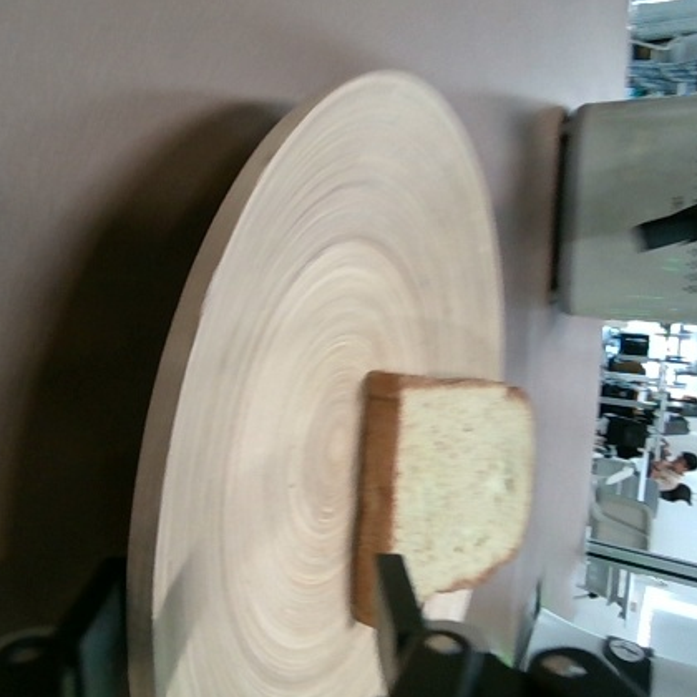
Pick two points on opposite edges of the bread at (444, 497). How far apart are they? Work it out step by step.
True span ≈ 10.3 cm
Edges: (437, 591), (453, 381)
Span in the image = √((453 − 437)² + (591 − 381)²) = 211 px
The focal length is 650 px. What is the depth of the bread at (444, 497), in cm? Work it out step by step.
Distance = focal length × true span ÷ span in the image = 650 × 10.3 ÷ 211 = 31.7 cm
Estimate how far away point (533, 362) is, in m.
0.699
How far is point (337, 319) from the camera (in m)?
0.256
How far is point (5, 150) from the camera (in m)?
0.146
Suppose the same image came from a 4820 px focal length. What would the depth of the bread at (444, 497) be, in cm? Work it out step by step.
Distance = focal length × true span ÷ span in the image = 4820 × 10.3 ÷ 211 = 235.3 cm
